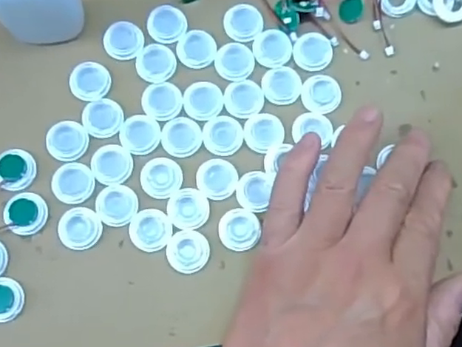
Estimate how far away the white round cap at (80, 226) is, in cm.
31.9
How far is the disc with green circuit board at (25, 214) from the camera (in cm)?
31.8
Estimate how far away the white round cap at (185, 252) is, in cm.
32.0
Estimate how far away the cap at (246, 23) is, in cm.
34.4
